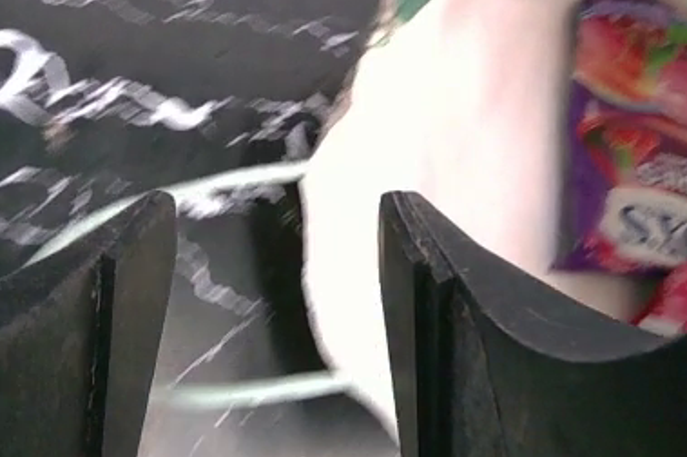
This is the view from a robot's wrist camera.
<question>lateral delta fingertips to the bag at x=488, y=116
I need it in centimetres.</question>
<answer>right by 8.8</answer>
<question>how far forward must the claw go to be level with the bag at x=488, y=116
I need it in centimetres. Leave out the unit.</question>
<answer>12.4</answer>
